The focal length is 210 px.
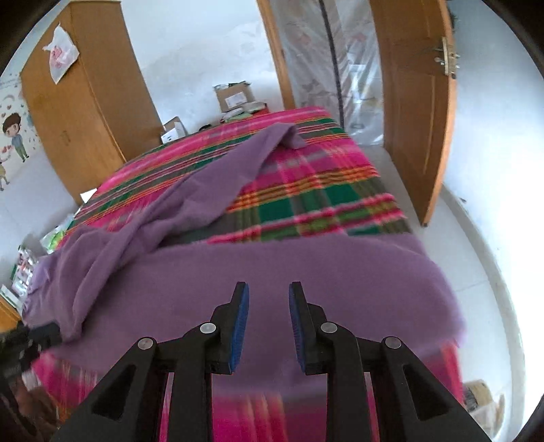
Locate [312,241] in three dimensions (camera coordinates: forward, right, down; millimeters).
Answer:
(183, 36, 7)

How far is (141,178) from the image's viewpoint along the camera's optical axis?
1.441ft

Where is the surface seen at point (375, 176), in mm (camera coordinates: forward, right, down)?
(240, 134, -73)

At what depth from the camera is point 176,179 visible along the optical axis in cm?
36.4

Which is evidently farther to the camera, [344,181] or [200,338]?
[344,181]

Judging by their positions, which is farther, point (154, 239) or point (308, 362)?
point (154, 239)

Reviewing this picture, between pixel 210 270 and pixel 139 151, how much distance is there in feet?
4.46

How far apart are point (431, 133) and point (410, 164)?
375mm

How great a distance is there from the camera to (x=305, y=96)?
4.709 feet

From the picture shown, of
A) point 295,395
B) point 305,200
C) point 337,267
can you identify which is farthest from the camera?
point 305,200

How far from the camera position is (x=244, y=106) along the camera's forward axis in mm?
1109

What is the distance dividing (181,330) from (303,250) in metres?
0.13

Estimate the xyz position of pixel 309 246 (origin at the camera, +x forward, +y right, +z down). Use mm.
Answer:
(180, 33, 11)

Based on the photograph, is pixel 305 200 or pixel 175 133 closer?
pixel 305 200

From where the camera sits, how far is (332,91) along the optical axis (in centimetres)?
138.4

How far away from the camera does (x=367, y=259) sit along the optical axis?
0.16 meters

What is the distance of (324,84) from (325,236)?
1.71 m

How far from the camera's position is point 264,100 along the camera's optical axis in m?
1.24

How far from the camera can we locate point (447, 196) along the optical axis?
102.0 cm

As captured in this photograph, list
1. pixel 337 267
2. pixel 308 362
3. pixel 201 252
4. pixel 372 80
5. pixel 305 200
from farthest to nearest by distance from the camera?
pixel 372 80, pixel 305 200, pixel 201 252, pixel 337 267, pixel 308 362

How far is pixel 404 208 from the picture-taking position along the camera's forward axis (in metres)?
1.10

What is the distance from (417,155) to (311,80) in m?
1.00

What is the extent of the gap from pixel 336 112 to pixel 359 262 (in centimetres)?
179.2
